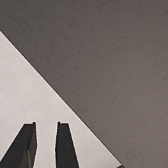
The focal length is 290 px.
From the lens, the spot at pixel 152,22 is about 0.327 meters away.
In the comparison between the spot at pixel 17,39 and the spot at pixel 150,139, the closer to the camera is the spot at pixel 17,39.
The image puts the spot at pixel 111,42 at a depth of 0.337 meters.
